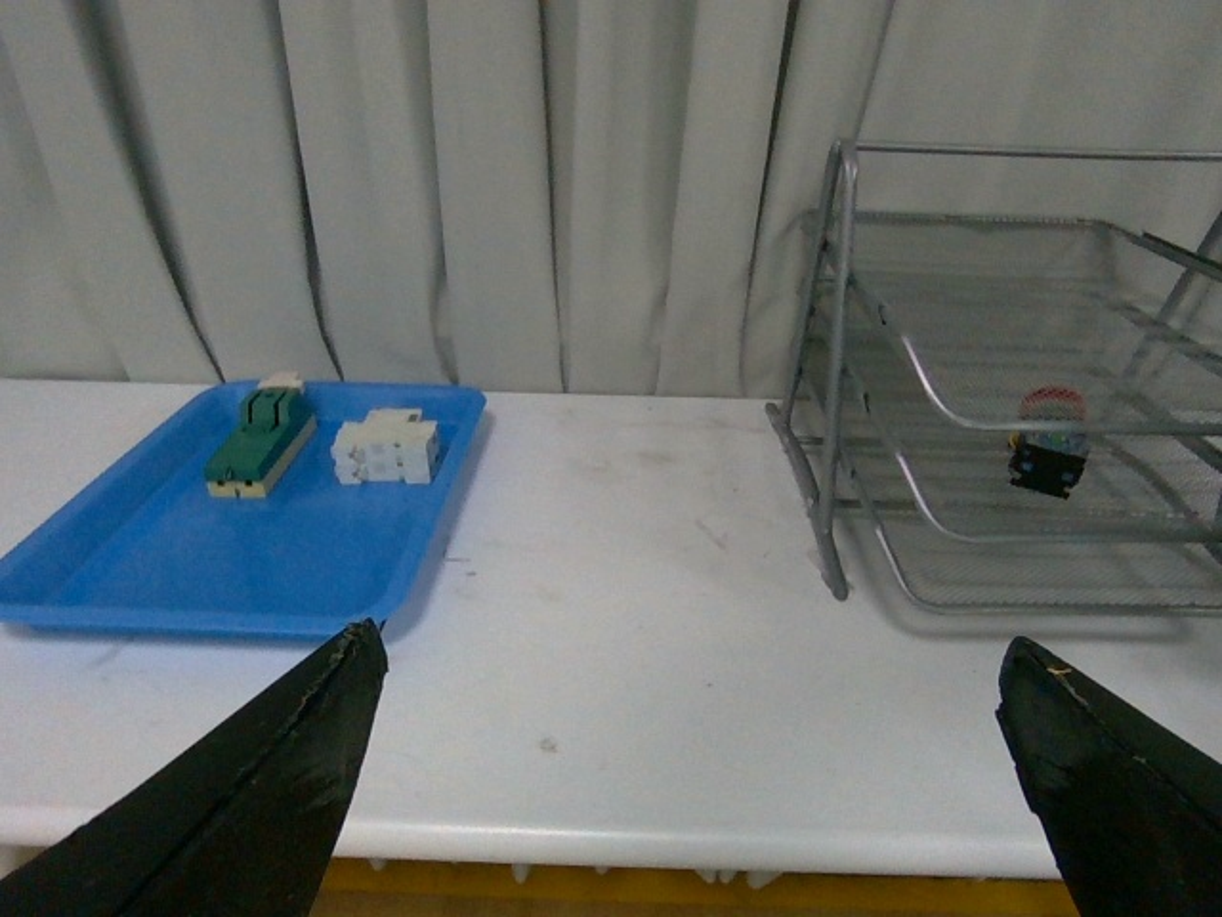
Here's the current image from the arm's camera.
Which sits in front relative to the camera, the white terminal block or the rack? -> the rack
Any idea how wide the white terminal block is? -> ~8.4cm
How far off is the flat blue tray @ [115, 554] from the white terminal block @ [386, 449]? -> ~20.0cm
